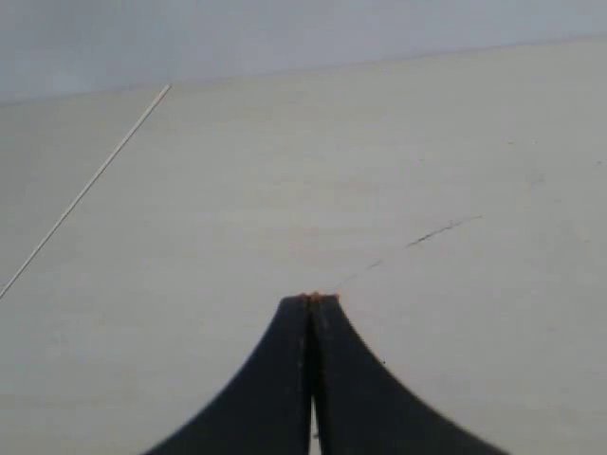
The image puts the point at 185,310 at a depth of 14 inches.
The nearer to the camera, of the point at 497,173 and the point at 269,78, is the point at 497,173.
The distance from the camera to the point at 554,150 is 17 inches.
